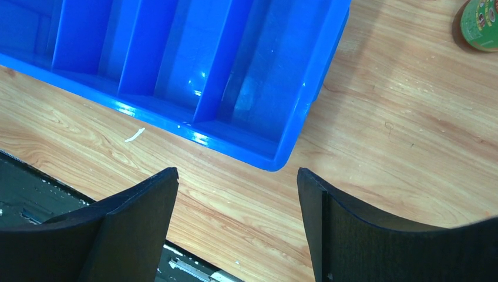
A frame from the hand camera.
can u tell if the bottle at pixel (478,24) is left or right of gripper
Right
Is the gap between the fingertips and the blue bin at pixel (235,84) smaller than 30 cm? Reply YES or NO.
YES
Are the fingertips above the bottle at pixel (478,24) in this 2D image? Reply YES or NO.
NO
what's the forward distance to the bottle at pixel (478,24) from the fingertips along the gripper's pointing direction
11.5 cm
